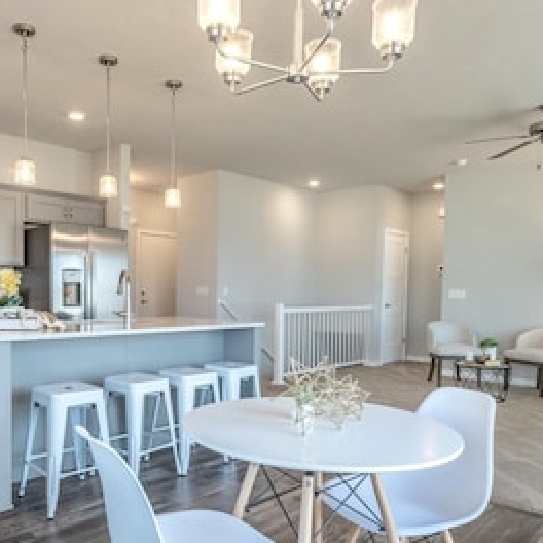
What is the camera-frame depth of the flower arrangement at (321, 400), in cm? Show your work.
Edges: (284, 394), (368, 394)
True size across the line of sight ~ 28.1 cm
Size in pixels = 368 - 284 = 84 px
Focal length ~ 530 px
Depth = focal length * true size / size in pixels = 530 * 28.1 / 84 = 177.3 cm
